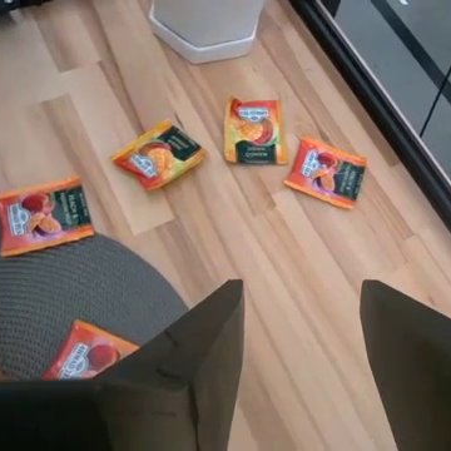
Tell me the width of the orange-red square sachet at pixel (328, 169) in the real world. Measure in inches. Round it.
3 inches
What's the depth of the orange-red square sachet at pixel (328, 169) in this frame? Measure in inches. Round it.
17 inches
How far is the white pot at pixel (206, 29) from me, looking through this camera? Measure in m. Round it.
0.42 meters
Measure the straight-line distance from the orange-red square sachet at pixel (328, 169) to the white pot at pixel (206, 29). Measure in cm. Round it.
19 centimeters
